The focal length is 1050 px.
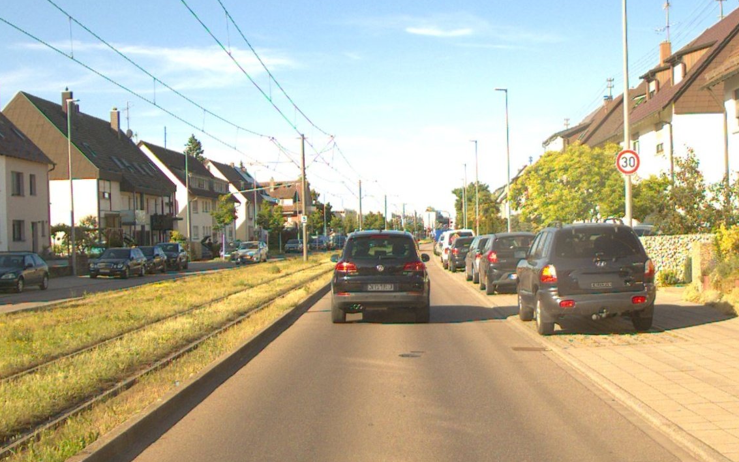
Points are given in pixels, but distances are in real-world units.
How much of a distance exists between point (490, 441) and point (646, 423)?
5.78 ft

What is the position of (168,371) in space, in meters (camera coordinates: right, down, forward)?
(-2.29, 1.53, 12.11)

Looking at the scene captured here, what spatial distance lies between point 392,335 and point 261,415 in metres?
7.95

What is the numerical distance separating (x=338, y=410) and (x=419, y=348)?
5.53m

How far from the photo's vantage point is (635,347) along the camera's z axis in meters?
14.3

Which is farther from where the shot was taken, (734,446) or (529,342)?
(529,342)

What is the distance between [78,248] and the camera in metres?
64.4

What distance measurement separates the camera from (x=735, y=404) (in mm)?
9530

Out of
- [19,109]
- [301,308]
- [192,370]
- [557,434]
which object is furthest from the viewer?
[19,109]

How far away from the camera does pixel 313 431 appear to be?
345 inches

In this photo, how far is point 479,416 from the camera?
31.1 feet

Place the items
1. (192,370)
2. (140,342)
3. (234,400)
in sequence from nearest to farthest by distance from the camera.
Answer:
(234,400) < (192,370) < (140,342)

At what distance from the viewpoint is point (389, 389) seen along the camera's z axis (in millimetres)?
11039

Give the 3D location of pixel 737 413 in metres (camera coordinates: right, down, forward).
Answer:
(3.27, 1.55, 9.25)

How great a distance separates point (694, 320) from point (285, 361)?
743 cm

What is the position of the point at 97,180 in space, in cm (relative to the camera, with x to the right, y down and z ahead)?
(-2044, -364, 8020)

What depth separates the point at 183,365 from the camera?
42.2 ft

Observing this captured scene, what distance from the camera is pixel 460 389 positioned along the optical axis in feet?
36.4

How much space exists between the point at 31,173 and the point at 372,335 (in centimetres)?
5356

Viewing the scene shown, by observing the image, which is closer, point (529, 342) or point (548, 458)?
point (548, 458)

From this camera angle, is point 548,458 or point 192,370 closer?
point 548,458

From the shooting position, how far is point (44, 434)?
7834mm

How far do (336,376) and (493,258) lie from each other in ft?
48.9
